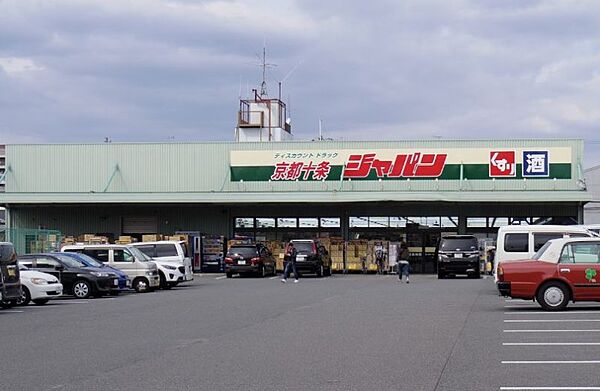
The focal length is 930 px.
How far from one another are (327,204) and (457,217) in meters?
6.90

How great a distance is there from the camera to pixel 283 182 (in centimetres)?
4919

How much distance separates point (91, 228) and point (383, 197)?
669 inches

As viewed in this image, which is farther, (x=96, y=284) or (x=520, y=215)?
(x=520, y=215)

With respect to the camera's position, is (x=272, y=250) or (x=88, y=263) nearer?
(x=88, y=263)

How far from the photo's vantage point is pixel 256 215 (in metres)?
50.7

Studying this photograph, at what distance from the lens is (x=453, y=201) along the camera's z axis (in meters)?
45.0

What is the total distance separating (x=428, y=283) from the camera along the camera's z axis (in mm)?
34688

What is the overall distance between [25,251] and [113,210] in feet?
34.0

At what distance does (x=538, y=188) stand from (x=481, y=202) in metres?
3.23

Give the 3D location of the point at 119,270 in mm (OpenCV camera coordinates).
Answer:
(-5837, 2425, 29922)

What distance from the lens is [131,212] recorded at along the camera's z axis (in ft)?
169

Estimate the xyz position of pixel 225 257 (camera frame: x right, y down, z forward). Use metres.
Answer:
(-3.48, 2.90, 43.25)

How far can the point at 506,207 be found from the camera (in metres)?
48.1

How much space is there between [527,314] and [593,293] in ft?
4.66

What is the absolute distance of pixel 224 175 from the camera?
4981cm

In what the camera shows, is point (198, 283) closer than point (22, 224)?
Yes

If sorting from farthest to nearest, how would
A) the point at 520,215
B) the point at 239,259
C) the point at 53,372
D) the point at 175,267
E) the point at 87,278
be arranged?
the point at 520,215, the point at 239,259, the point at 175,267, the point at 87,278, the point at 53,372

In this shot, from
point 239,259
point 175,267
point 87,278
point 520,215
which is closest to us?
point 87,278

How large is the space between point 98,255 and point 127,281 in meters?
2.41

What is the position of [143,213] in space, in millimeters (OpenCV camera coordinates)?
(-8678, 998, 51312)

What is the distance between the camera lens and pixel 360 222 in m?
49.7

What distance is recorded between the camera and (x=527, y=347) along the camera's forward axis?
13.5m
